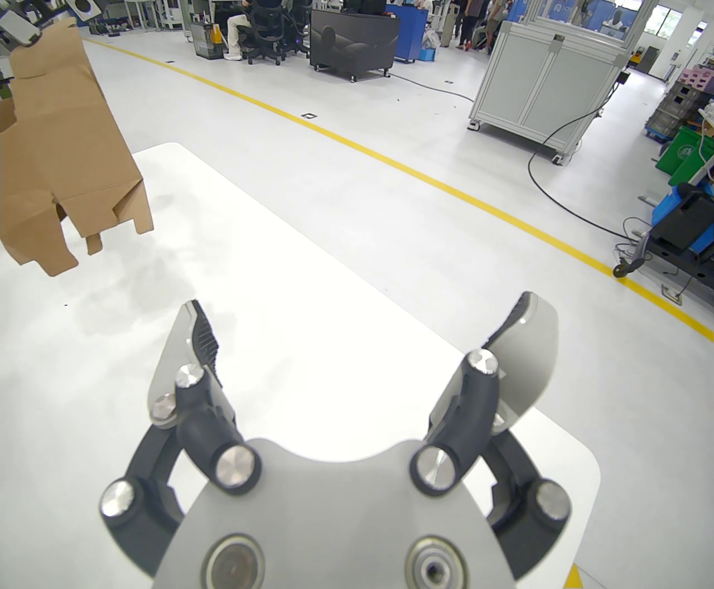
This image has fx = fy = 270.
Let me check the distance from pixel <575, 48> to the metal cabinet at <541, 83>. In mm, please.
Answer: 315 mm.
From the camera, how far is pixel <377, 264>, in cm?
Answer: 129.3 cm.
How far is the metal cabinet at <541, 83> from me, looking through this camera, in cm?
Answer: 206.8 cm.
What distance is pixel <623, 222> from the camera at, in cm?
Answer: 183.1 cm.
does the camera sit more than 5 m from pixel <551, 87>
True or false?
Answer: False.
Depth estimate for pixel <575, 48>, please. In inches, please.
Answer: 72.0 in.
